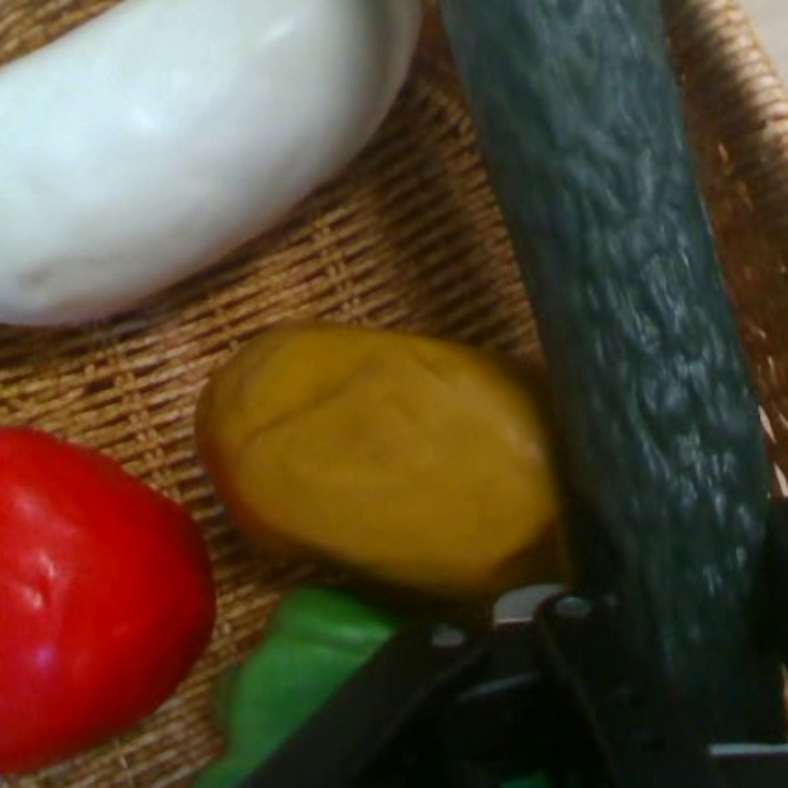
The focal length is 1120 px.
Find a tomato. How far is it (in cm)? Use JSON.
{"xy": [23, 596], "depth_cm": 21.2}
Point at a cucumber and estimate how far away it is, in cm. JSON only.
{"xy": [624, 309], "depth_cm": 15.9}
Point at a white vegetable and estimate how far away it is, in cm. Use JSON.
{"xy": [143, 123], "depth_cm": 22.9}
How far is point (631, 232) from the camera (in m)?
0.158
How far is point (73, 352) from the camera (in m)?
0.283
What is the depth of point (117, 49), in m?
0.231
